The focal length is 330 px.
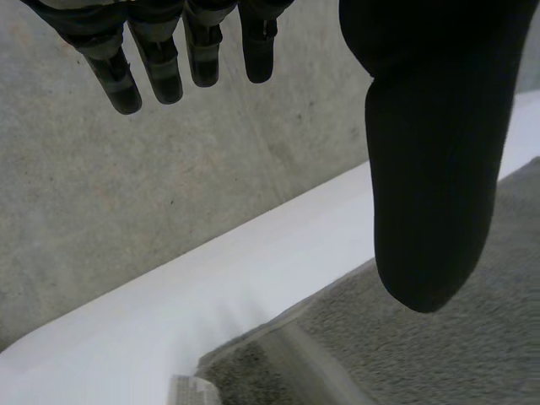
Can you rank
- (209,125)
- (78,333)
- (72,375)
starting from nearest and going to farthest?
(72,375) < (78,333) < (209,125)

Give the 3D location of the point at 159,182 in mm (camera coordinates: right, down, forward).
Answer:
(-206, -42, 609)

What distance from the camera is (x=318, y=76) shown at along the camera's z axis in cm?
69.8

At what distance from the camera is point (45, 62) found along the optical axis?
523 mm

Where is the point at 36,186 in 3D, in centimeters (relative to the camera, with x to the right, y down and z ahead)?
(-38.5, -3.2, 54.0)

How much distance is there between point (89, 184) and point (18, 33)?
0.248 metres

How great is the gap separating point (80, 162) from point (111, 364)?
1.118 feet

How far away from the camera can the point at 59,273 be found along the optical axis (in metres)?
0.569

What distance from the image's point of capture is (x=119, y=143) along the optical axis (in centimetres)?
57.6

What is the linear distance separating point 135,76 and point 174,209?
0.800 ft

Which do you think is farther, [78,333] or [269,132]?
[269,132]

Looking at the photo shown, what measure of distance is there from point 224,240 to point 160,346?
26.8 centimetres

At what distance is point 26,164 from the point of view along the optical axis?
0.531 meters

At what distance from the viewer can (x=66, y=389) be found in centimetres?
38.1

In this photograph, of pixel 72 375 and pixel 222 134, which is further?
pixel 222 134

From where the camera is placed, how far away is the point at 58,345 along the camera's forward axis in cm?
48.1

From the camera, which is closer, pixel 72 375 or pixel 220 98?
pixel 72 375

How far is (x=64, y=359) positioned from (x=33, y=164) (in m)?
0.310

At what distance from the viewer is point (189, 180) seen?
628mm

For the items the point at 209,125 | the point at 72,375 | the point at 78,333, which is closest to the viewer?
the point at 72,375

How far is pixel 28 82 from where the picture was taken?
1.699 ft

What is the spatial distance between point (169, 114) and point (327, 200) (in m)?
0.331

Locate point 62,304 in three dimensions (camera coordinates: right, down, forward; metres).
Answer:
(-0.365, 0.174, 0.576)
